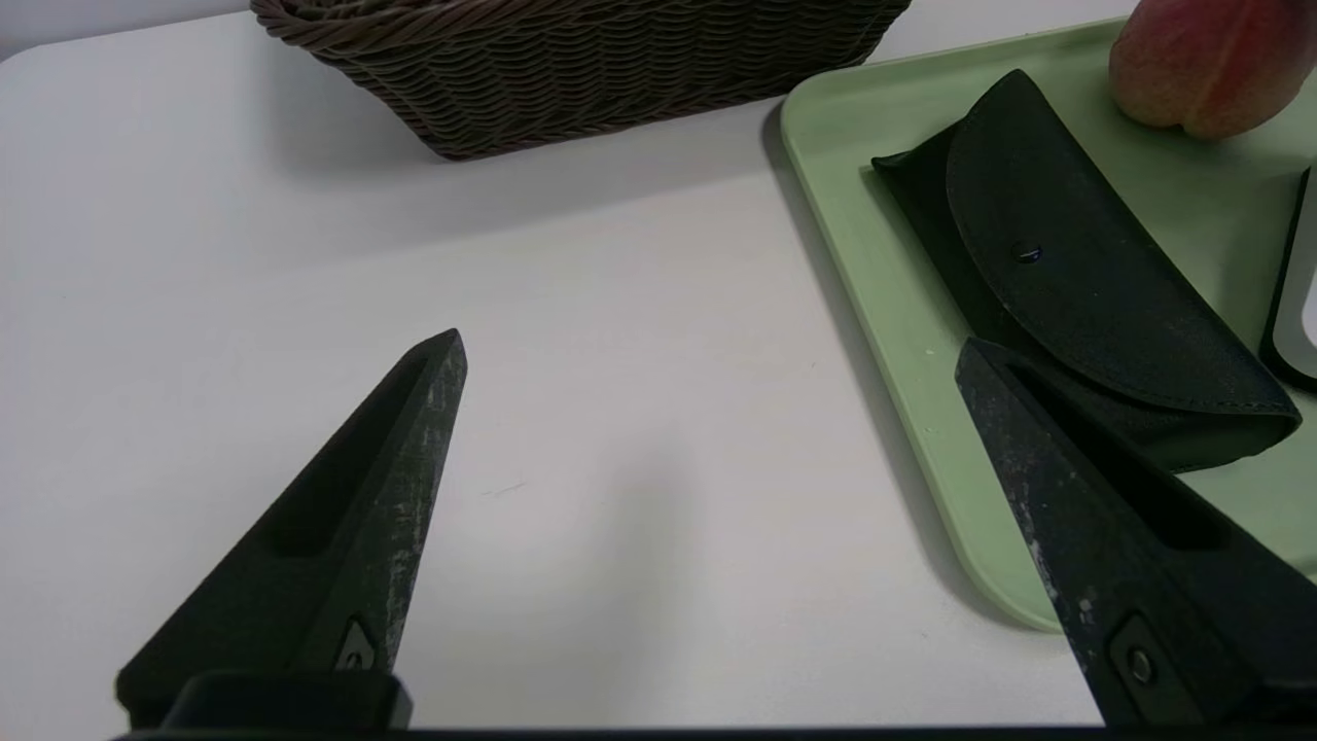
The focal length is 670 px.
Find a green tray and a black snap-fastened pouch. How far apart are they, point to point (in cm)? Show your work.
Green tray: at (1209, 191), depth ≈ 29.5 cm
Black snap-fastened pouch: at (1067, 286), depth ≈ 23.7 cm
Difference across the image ≈ 11.3 cm
Depth difference = 29.5 − 23.7 = 5.8 cm
Straight-line distance = √(difference across the image² + depth difference²) = √(11.3² + 5.8²) = 12.7 cm
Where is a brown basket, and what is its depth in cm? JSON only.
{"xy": [505, 75], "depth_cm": 27.6}
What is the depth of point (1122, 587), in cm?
7.7
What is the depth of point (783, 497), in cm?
24.2
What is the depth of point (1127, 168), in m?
0.304
